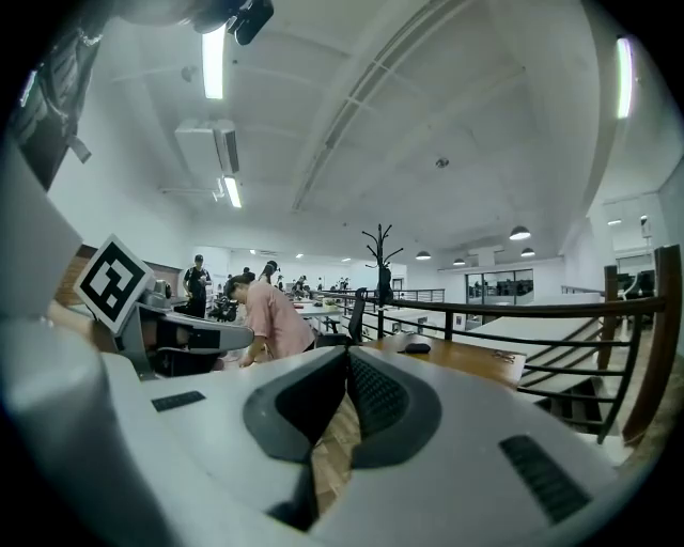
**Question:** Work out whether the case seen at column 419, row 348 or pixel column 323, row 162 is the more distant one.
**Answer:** pixel column 323, row 162

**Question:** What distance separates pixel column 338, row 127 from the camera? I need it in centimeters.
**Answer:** 198

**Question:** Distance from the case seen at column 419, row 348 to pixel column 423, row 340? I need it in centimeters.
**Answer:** 24

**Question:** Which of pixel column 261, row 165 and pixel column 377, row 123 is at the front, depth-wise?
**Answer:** pixel column 377, row 123

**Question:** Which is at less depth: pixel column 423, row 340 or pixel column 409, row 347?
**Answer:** pixel column 409, row 347

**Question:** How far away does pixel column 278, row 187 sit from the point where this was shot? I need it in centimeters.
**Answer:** 359

